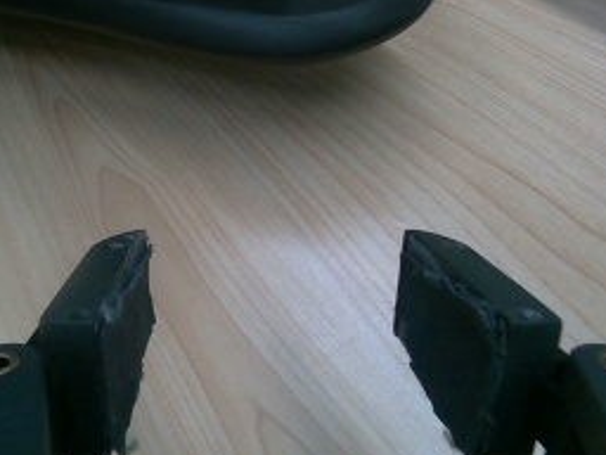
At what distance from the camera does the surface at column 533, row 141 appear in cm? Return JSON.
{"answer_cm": 21.2}
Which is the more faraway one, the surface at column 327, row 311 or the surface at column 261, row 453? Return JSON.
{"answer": "surface at column 327, row 311"}
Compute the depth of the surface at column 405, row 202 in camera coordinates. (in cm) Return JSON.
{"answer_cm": 20.1}
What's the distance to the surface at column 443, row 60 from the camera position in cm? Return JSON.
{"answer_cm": 24.0}
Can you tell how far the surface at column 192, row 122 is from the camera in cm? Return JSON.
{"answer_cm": 23.2}
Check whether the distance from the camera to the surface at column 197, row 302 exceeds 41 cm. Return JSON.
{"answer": false}
